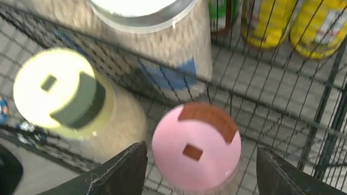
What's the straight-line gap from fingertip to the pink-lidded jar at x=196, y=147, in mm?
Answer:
6mm.
